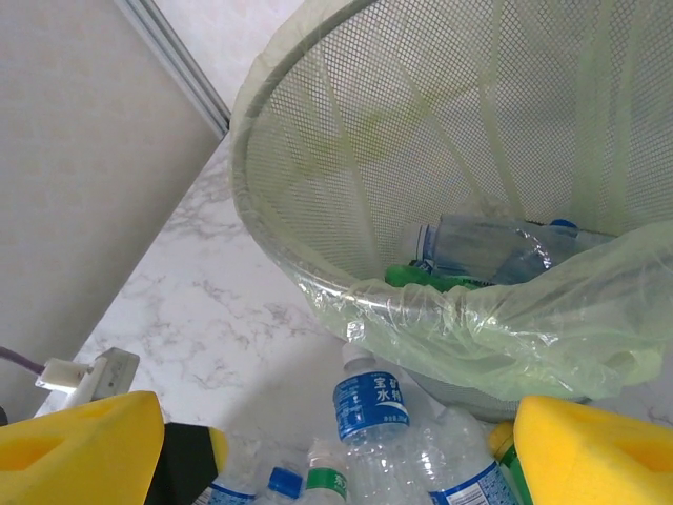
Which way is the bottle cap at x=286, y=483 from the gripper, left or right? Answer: left
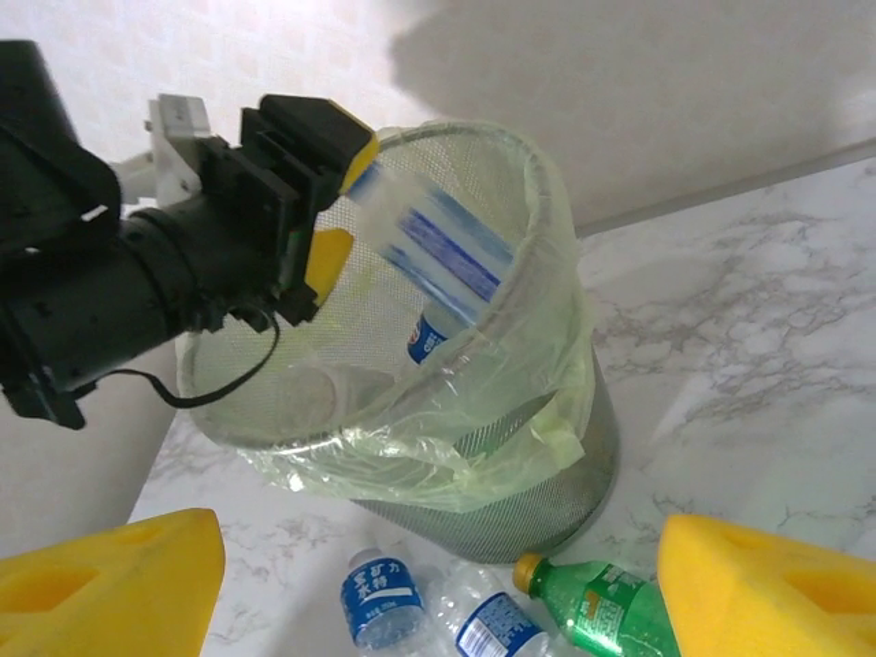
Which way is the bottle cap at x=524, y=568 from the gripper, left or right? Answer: right
